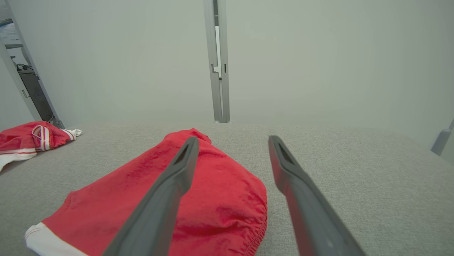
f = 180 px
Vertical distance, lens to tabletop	0.22 m
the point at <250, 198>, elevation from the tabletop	0.06 m
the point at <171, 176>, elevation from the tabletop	0.16 m
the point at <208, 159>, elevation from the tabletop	0.08 m
